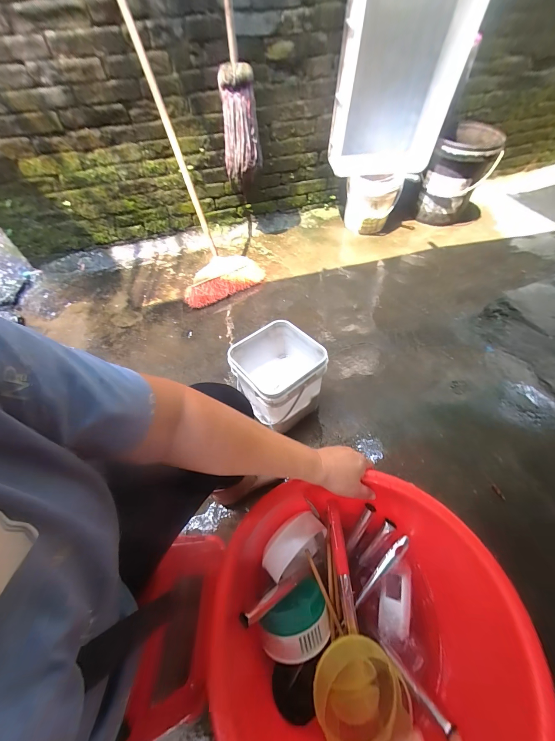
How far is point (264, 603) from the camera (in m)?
0.445
